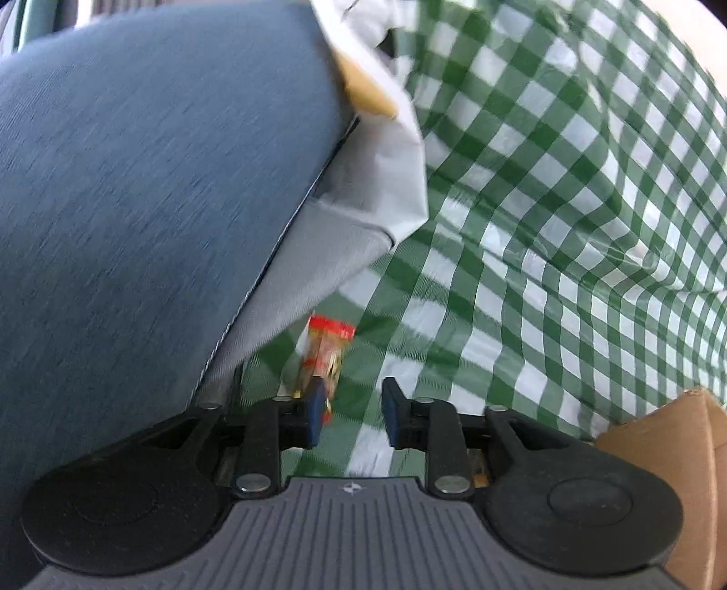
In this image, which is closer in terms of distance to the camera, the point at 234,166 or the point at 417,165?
the point at 234,166

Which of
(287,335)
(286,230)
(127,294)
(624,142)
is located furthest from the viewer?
(624,142)

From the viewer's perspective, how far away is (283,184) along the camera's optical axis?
0.547 feet

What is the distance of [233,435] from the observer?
85mm

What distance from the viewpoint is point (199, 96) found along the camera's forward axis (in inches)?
3.82

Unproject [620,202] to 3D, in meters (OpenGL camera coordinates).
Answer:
(0.318, 0.120, -0.297)

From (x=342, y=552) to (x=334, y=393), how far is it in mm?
168

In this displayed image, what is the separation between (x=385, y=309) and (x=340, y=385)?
0.073 metres

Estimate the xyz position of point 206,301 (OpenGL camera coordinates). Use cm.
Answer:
(-5.6, 0.1, -11.9)

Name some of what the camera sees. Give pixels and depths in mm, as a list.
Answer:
- blue cushion (136, 204): 76 mm
- white sheet (377, 182): 243 mm

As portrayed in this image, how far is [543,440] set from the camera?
2.74 inches

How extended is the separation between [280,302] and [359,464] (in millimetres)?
110

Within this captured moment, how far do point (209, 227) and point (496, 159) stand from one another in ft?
1.054

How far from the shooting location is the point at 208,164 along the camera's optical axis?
103 mm

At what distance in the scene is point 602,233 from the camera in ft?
1.088

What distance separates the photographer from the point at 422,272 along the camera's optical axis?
28.8 cm

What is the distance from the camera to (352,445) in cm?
19.5

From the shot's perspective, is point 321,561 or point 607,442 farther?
point 607,442
